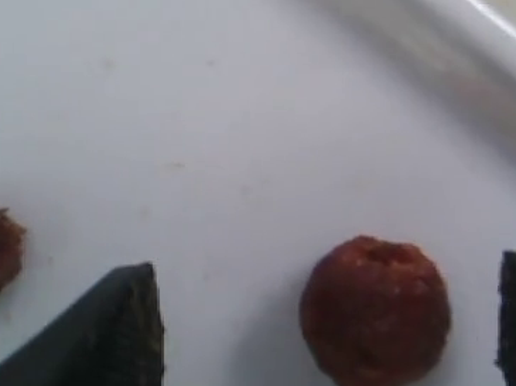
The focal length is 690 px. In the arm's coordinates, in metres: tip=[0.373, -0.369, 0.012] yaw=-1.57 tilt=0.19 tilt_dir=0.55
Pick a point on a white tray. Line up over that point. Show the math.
White tray: pixel (143, 38)
Spot straight below the gripper: (326, 301)
Error right in the image ≈ -0.040 m
Error up in the image ≈ 0.043 m
Image right, in the arm's axes = (cos(yaw), sin(yaw)) = (cos(-1.57), sin(-1.57)) = (0.001, -1.000)
Image up, in the arm's axes = (-sin(yaw), cos(yaw)) = (1.000, 0.001)
Move = error right × image right + error up × image up = -0.040 × (0.001, -1.000) + 0.043 × (1.000, 0.001) = (0.043, 0.040) m
Goal = tip + move = (0.373, -0.369) + (0.043, 0.040) = (0.416, -0.329) m
Length of the move = √(0.043² + 0.040²) = 0.059 m
Lined up before moving (within 0.02 m)? 0.059 ≥ 0.02, so no
